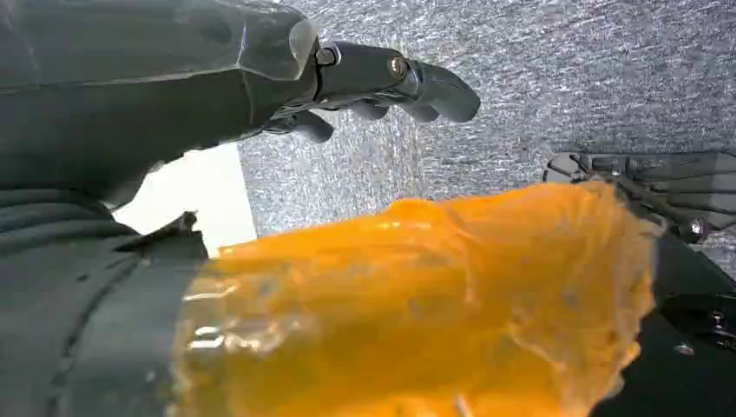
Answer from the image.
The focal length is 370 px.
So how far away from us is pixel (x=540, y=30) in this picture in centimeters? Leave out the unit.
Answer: 50.9
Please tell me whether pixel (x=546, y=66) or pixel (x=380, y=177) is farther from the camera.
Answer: pixel (x=380, y=177)
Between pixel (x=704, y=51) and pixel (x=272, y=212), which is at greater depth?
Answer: pixel (x=272, y=212)
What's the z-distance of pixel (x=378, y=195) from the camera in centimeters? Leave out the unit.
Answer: 81.8
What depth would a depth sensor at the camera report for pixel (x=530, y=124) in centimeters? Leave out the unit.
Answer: 55.1
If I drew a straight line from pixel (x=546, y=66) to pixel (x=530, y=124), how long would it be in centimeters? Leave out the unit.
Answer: 8.2
